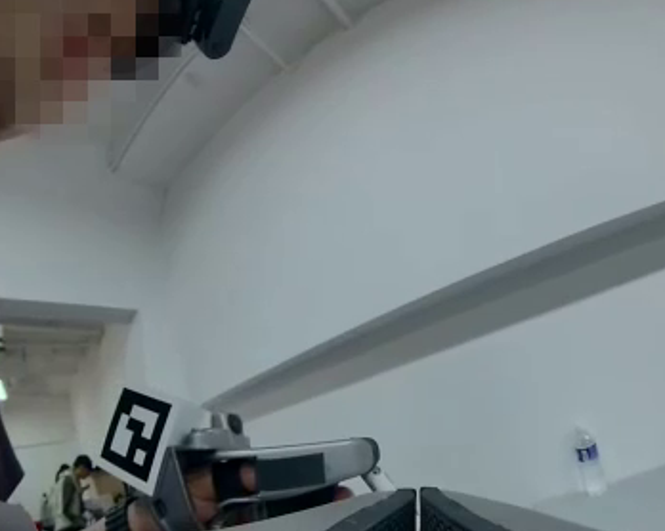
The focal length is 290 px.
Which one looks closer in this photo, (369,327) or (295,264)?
(369,327)

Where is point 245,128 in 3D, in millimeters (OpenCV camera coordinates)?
(-467, -721, 1564)

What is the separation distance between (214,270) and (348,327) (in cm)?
81.0

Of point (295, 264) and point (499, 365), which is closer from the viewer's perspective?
point (499, 365)

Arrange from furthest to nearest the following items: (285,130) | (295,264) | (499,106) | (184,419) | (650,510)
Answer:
(285,130) > (295,264) > (499,106) > (650,510) > (184,419)

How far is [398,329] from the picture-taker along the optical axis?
88.2 cm

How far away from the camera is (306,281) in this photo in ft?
3.255

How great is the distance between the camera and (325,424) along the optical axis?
0.953 m

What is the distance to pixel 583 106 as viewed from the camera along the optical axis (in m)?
0.605

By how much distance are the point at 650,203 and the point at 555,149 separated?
279 mm

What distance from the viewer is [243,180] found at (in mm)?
1412

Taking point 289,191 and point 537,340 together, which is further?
point 289,191

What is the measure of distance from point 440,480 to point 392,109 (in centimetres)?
123.6

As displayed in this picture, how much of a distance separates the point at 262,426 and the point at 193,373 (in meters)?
0.448

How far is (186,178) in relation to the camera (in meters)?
1.881

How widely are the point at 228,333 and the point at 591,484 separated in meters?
1.385

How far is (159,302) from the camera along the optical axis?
1614mm

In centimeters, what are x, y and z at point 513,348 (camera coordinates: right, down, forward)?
(49.1, 21.1, 66.5)

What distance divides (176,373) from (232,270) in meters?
0.648

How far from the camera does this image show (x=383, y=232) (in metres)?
0.860

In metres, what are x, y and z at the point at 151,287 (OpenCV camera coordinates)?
(-1.052, 0.080, 1.652)

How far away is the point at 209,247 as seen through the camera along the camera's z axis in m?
1.454

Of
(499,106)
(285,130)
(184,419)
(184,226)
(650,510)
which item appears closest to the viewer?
(184,419)
